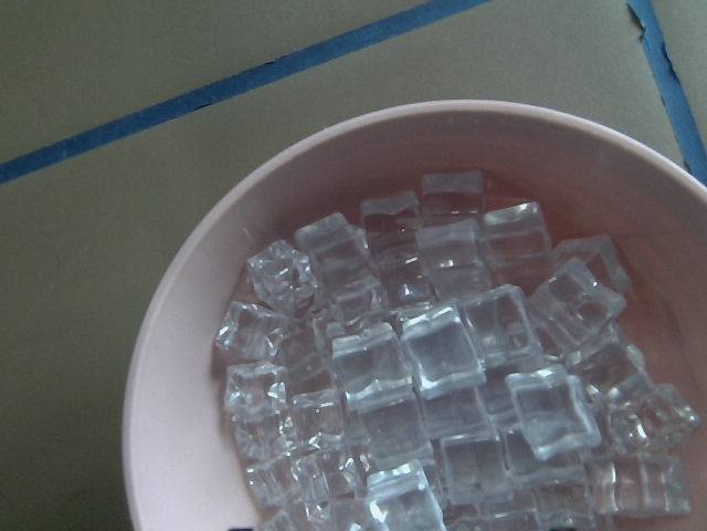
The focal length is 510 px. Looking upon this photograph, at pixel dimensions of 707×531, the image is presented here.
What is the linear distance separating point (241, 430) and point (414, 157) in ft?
0.413

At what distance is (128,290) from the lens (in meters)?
0.261

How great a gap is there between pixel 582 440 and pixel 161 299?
0.146m

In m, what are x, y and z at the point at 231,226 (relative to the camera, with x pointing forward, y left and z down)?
(0.164, 0.040, -0.012)

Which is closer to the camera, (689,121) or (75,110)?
(689,121)

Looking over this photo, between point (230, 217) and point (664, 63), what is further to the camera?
point (664, 63)

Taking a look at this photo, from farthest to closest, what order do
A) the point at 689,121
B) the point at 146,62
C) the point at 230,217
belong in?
the point at 146,62 > the point at 689,121 > the point at 230,217

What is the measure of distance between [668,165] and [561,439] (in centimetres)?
9.5

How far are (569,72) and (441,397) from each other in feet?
0.532

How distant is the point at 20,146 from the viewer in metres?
0.268

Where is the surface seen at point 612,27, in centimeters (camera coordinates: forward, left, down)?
(23.6, -12.0, -11.0)

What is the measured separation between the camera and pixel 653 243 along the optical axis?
0.170 meters

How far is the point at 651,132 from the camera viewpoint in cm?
23.4

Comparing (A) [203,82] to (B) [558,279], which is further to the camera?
(A) [203,82]

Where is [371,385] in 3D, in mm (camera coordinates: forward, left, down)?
(195, -6, 46)

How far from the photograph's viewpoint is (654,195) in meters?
0.152

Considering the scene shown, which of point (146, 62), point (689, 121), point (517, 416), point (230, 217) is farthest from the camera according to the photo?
point (146, 62)

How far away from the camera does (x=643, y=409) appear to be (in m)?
0.187

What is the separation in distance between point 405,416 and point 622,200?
0.349 feet

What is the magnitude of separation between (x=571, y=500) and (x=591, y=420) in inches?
1.36

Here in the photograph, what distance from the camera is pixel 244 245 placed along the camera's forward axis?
0.180 m

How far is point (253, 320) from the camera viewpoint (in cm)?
19.8

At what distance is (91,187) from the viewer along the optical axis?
26.4 centimetres
